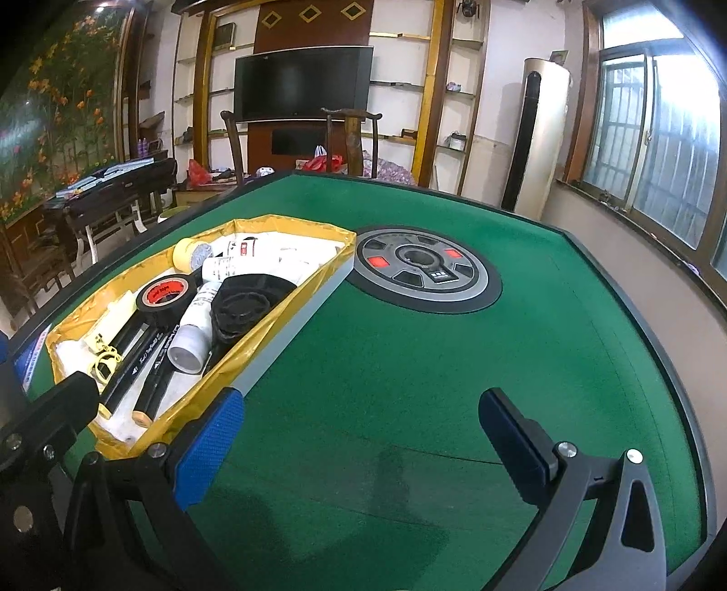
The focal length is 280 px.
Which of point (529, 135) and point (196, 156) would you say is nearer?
point (529, 135)

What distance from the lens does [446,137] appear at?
182.4 cm

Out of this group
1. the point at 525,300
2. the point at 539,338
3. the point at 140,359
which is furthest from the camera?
the point at 525,300

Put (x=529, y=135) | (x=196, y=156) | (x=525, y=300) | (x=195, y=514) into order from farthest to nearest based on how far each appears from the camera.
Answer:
(x=196, y=156), (x=529, y=135), (x=525, y=300), (x=195, y=514)

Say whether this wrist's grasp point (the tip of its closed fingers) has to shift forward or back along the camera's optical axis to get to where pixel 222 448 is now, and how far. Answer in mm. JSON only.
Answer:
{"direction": "back", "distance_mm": 41}

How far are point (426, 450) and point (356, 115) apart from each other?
1651mm

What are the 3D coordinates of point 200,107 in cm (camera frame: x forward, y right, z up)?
(187.2, -158.6, 194.2)

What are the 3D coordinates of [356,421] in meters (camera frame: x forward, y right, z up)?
(0.170, -0.004, -0.074)

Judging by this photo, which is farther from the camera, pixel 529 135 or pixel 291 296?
pixel 529 135

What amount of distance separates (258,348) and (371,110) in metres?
2.328

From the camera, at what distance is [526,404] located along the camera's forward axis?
0.187 metres

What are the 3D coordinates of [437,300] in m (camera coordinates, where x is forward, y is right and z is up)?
(0.289, 0.079, 0.006)

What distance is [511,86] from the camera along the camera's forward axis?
1456 mm

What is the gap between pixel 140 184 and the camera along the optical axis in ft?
3.787

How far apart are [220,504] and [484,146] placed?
2.445 meters

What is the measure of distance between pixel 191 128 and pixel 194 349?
10.065 feet

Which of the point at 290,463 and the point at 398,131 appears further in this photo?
the point at 398,131

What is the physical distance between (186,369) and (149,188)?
5.815ft

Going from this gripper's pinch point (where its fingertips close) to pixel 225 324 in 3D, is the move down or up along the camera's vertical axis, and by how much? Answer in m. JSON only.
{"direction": "up", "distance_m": 0.024}

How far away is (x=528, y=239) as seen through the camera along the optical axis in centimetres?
51.3

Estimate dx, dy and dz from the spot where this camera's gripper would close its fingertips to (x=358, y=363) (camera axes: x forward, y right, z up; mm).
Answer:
(82, -4, -7)

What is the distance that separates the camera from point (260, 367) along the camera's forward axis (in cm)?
17.8

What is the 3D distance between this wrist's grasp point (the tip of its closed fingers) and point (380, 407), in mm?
62

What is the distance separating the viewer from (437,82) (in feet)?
5.042

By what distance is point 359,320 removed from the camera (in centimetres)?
25.1

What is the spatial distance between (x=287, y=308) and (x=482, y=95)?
2372mm

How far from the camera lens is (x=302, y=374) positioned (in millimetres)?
196
